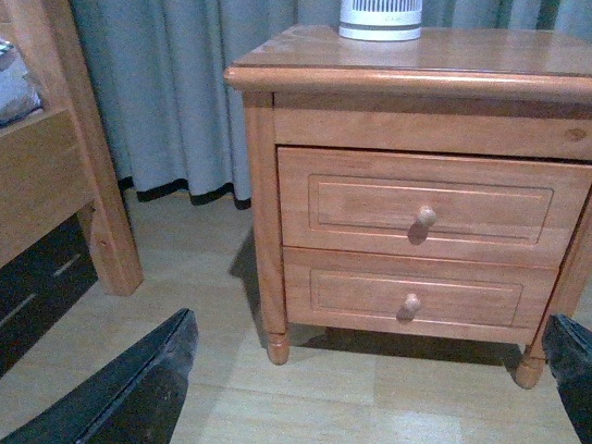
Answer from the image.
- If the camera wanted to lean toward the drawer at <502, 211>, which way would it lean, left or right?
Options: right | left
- right
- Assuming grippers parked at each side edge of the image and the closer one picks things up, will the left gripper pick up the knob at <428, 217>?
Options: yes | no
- no
